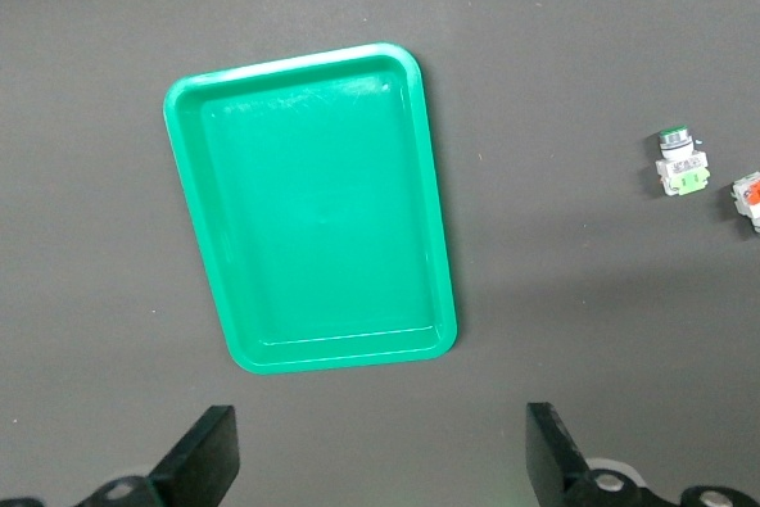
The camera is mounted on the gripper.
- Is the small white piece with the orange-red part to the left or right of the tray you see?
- To the right
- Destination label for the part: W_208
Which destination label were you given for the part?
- W_208
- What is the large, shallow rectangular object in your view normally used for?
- Holding or sorting small items
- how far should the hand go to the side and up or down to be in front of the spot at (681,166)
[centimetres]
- Right 26.7 cm; up 11.5 cm.
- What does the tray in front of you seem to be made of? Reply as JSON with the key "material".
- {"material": "plastic"}
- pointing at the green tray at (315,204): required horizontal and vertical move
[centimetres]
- Left 9.9 cm; up 7.7 cm.
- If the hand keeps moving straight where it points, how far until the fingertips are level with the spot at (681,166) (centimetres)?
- About 32.5 cm.
